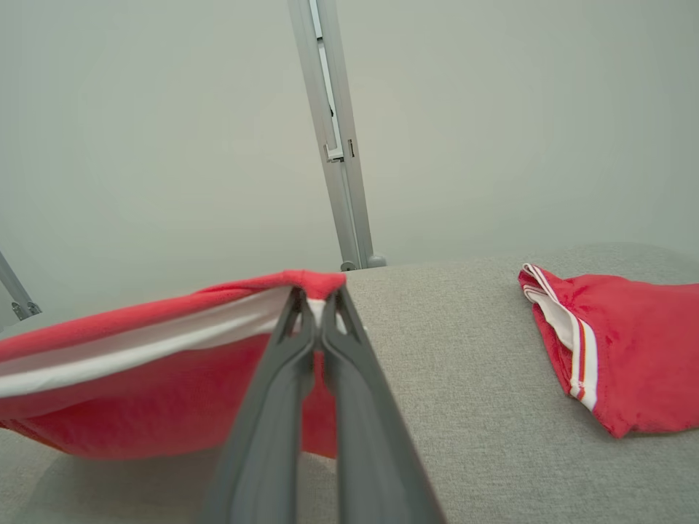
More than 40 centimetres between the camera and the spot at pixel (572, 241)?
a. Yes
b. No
a
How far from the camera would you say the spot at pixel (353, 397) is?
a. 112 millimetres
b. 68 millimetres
b
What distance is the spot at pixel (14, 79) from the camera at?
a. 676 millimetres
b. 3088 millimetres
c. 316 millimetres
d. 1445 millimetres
a
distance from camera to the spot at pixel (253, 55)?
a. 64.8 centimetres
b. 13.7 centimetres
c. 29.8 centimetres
a
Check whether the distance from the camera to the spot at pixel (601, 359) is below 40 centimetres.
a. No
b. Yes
b
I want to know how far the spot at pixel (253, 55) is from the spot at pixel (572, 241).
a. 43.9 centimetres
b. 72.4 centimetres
b
